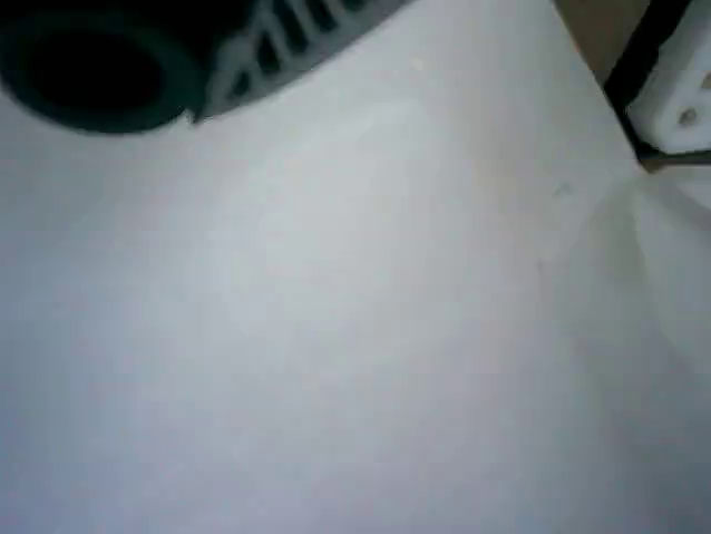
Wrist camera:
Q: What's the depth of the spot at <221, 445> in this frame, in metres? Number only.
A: 0.160
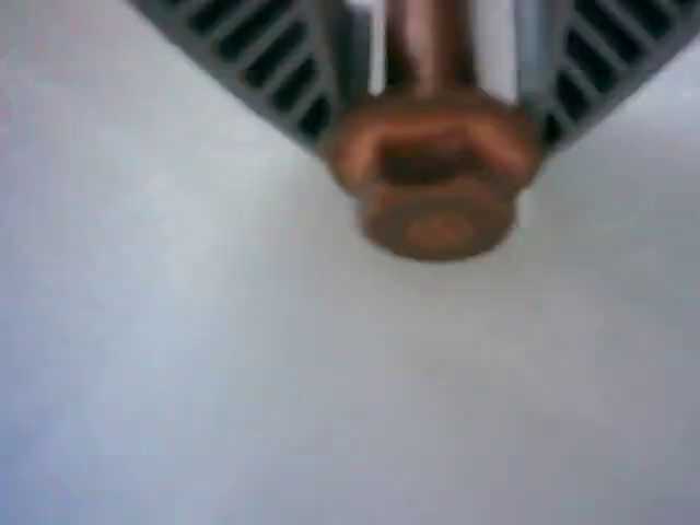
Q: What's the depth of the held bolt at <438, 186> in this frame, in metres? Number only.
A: 0.069
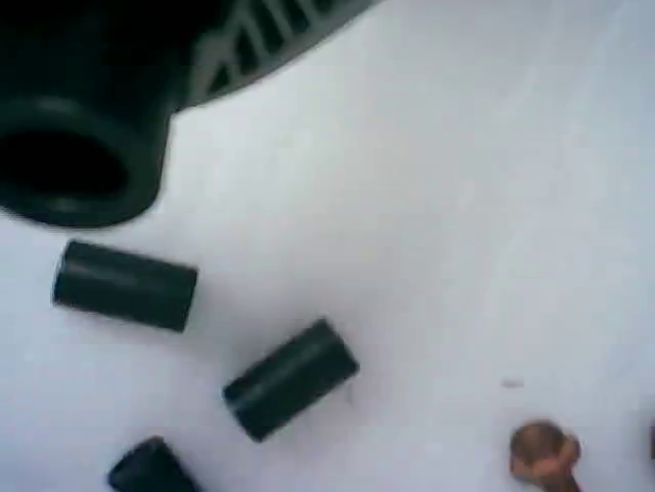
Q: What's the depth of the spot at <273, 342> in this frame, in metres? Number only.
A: 0.279
